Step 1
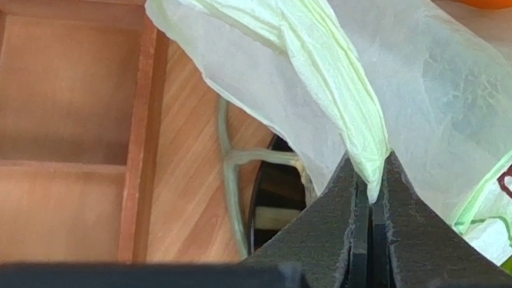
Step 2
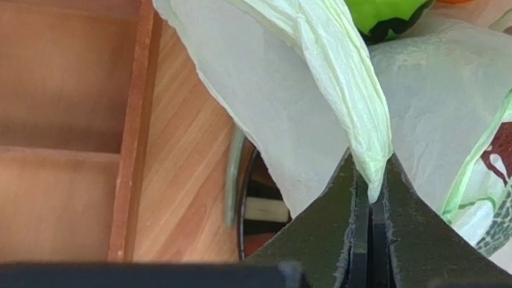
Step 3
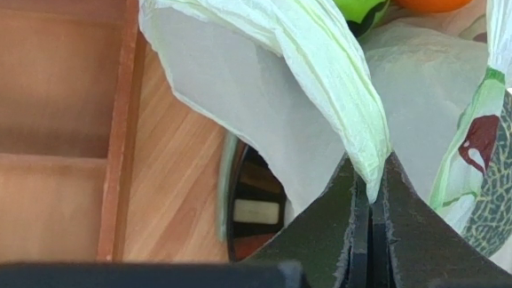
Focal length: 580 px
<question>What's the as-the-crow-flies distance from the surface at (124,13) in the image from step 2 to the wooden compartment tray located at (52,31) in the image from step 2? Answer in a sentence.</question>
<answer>A string stretched from the surface at (124,13) in the image from step 2 to the wooden compartment tray located at (52,31) in the image from step 2 would measure 40 mm.</answer>
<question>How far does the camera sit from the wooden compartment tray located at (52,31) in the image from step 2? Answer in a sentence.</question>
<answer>Measured from the camera, the wooden compartment tray located at (52,31) in the image from step 2 is 348 mm away.</answer>
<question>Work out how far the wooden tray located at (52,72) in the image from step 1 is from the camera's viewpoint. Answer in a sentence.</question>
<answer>The range from the camera to the wooden tray located at (52,72) in the image from step 1 is 346 mm.</answer>
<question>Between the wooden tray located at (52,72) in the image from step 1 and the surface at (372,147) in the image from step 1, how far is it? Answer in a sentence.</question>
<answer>Measured point to point, the surface at (372,147) in the image from step 1 and the wooden tray located at (52,72) in the image from step 1 are 270 mm apart.</answer>
